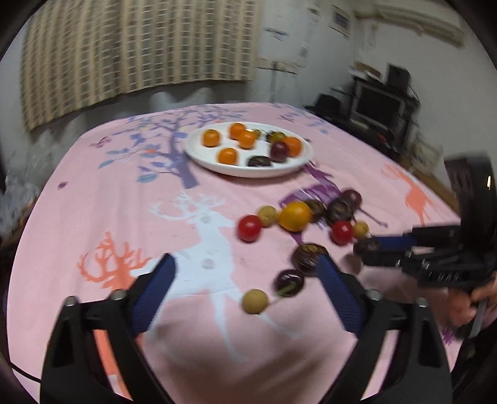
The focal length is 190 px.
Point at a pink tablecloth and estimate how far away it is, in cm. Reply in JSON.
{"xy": [109, 218], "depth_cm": 21.7}
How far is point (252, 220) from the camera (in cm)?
21.4
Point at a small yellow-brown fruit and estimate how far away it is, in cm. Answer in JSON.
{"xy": [255, 300], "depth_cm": 14.8}
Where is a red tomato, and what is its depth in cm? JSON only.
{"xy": [249, 227], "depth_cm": 21.0}
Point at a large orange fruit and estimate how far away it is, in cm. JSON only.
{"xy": [294, 216], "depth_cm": 22.2}
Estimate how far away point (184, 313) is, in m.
0.146
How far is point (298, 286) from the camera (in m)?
0.161
